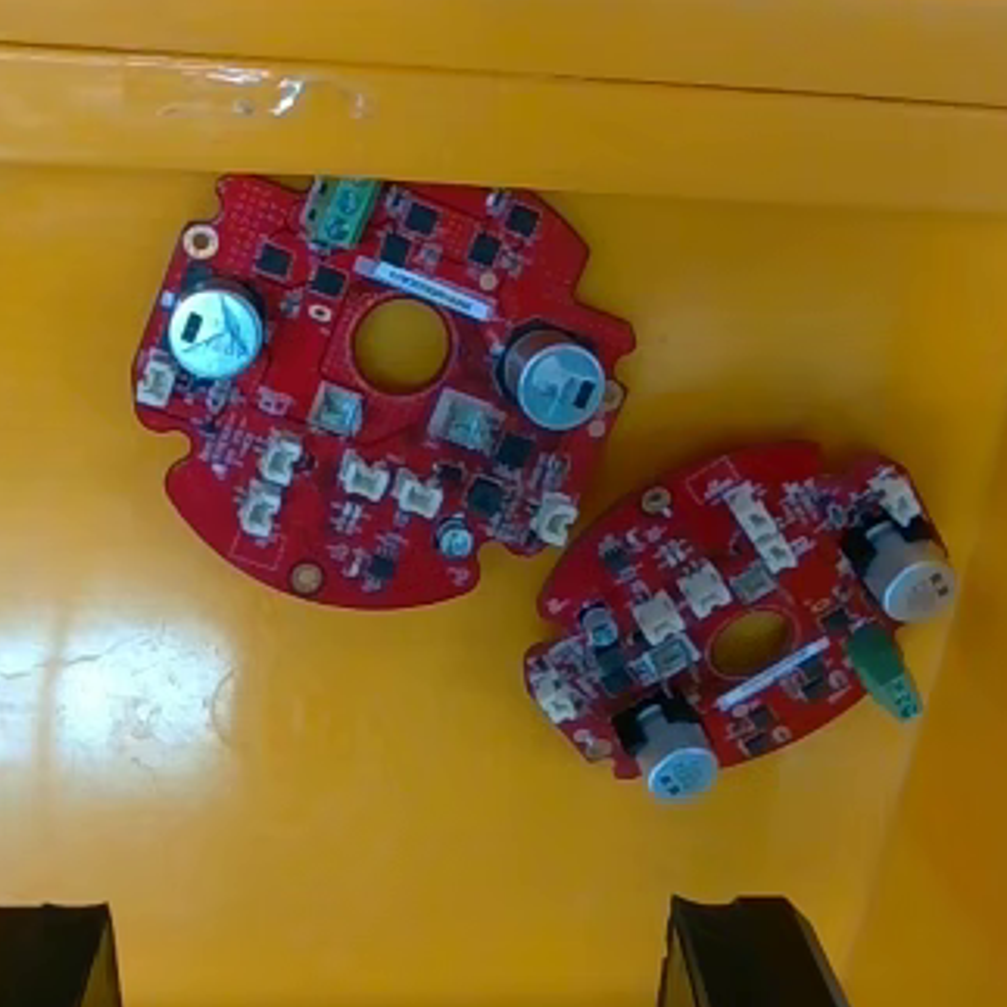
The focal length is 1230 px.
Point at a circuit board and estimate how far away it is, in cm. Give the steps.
Pixel: (250, 341)
Edge pixels: (134, 379), (616, 411)
Span in pixels = sqrt((616 - 134)**2 + (411 - 379)**2) = 483 px
Real span ~ 9.3 cm
Distance = focal length * real span / span in pixels = 1230 * 9.3 / 483 = 23.7 cm
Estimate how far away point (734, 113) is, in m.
0.165
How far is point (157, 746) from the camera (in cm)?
27.1
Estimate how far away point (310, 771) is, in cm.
27.7
